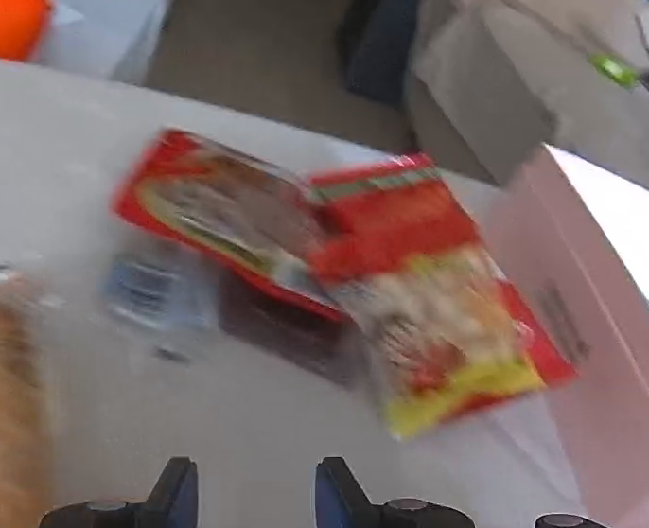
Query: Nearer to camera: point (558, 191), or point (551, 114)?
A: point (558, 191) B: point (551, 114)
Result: A
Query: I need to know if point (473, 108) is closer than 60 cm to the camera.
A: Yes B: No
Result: B
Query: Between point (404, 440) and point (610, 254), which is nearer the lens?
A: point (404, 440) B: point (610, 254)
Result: A
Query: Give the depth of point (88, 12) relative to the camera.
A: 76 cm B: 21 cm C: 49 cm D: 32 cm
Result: A
